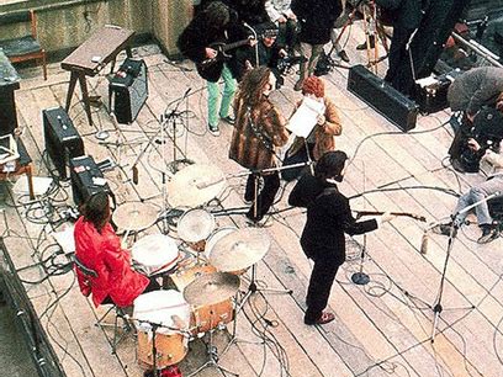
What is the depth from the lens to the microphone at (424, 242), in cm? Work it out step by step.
Edges: (426, 231), (423, 255)
True size parallel to the image plane ≈ 24.7 cm
Size in the image = sqrt((426 - 423)^2 + (255 - 231)^2) = 24 px
Focal length ≈ 860 px
Depth = focal length * true size / size in the image = 860 * 24.7 / 24 = 885.1 cm
